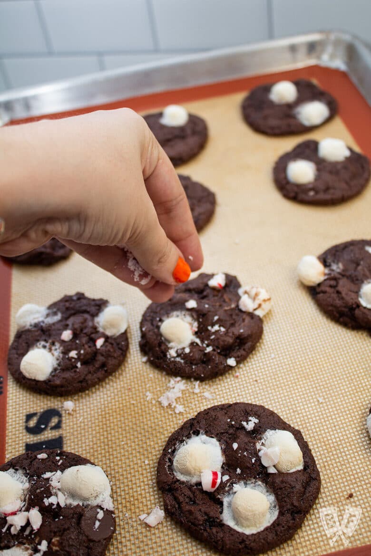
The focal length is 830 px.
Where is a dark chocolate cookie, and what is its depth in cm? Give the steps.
Location: (204, 326)
Endpoints: (144, 352), (269, 297)
Span in pixels = sqrt((269 - 144)**2 + (352 - 297)**2) = 137 px
Real span ~ 6.7 cm
Depth = focal length * real span / span in pixels = 830 * 6.7 / 137 = 40.6 cm
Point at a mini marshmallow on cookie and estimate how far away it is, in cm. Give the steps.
Location: (249, 507)
Endpoints: (221, 517), (275, 499)
Span in pixels = sqrt((275 - 221)**2 + (517 - 499)**2) = 57 px
Real span ~ 2.3 cm
Depth = focal length * real span / span in pixels = 830 * 2.3 / 57 = 33.5 cm
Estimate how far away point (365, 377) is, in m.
0.388
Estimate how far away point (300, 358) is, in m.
0.399
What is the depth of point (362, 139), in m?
0.503
